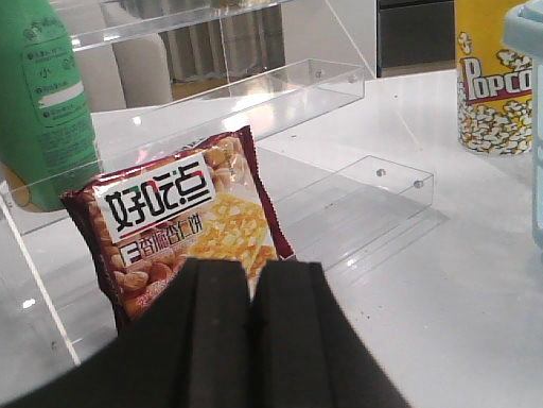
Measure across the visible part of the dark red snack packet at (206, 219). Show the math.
True size ~ 13.6 cm
Opposite edges: (94, 259), (269, 198)
Size in pixels = sqrt((269 - 94)**2 + (259 - 198)**2) = 185 px
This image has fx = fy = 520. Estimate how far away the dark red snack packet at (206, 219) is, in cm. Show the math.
Distance from the camera = focal length * true size / size in pixels = 520 * 13.6 / 185 = 38.2 cm
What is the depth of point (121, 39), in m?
0.419
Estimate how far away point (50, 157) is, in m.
0.341
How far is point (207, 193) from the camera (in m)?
0.361
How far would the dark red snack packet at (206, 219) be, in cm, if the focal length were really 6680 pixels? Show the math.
Distance from the camera = focal length * true size / size in pixels = 6680 * 13.6 / 185 = 491.1 cm
